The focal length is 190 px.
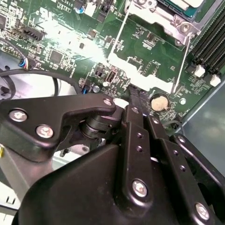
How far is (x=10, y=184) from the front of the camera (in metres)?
0.075

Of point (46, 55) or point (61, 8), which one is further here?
point (46, 55)

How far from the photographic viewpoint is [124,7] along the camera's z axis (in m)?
0.163

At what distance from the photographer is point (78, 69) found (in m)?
0.200

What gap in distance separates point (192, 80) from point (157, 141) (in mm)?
126

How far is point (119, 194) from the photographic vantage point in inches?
2.41

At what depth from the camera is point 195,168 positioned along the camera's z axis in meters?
0.102

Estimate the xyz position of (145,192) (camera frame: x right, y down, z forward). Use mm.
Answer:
(11, 27, 62)

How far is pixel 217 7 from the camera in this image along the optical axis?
0.157 meters

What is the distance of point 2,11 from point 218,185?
216 mm

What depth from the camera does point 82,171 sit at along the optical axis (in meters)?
0.067

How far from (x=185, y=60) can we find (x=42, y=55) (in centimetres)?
14.7

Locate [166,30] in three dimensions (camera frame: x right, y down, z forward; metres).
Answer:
(0.047, -0.071, 0.159)

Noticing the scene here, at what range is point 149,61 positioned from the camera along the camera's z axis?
19.0cm

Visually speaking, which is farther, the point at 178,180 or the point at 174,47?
the point at 174,47

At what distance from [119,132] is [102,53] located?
0.112 m

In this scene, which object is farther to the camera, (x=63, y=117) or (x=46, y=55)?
(x=46, y=55)
